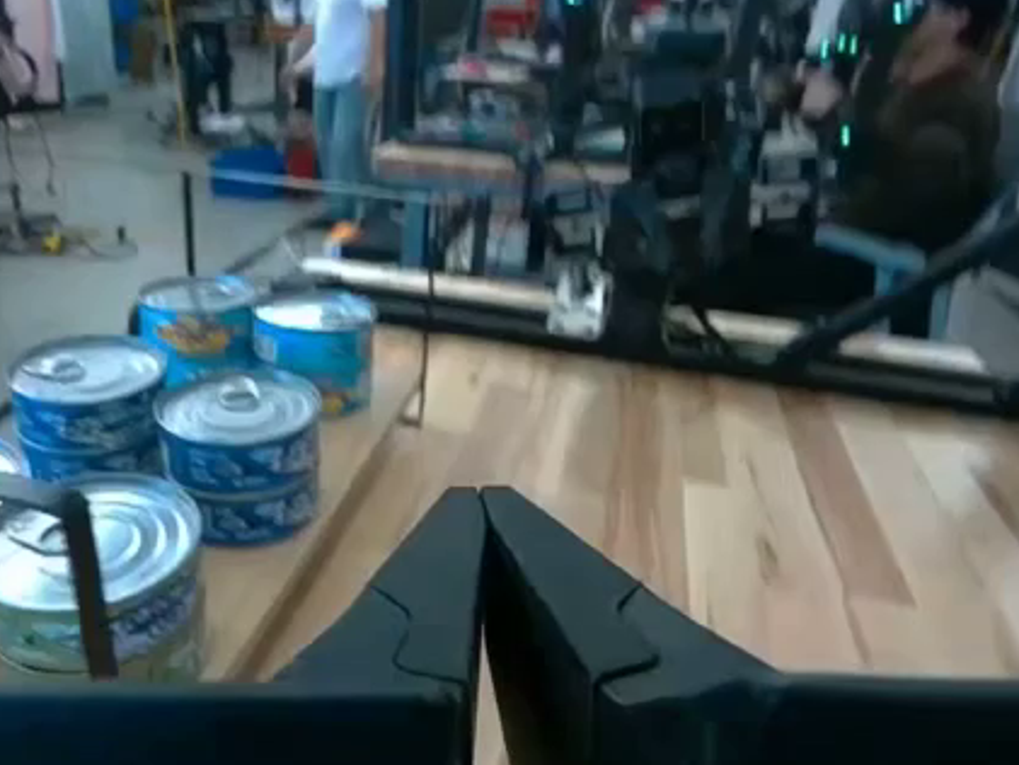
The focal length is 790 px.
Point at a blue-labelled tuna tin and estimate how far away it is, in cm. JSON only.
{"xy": [240, 420], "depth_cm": 40.0}
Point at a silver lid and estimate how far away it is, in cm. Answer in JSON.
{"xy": [144, 507], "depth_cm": 32.4}
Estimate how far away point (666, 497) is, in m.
0.551
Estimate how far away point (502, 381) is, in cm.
71.1
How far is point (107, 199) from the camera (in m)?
4.268
